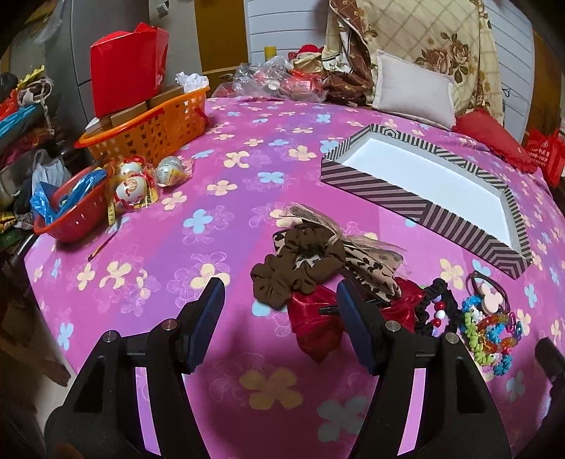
3D dist the spot at pixel (x=125, y=312) to the pink flower-patterned cloth at (x=247, y=197) = 20.1 centimeters
camera depth of the pink flower-patterned cloth at (x=247, y=197) = 27.8 centimeters
the spot at pixel (x=152, y=285) distance from lens = 18.7 centimeters
the spot at pixel (x=269, y=138) z-depth = 42.2 centimeters
distance from camera to the spot at pixel (x=117, y=226) = 25.4 centimeters
dist the spot at pixel (x=124, y=140) to the spot at pixel (x=152, y=285) = 26.6 centimeters
far object the spot at pixel (x=124, y=140) vs the spot at pixel (x=298, y=97) = the spot at pixel (x=298, y=97)
measured depth of the spot at pixel (x=125, y=312) = 16.4 centimeters
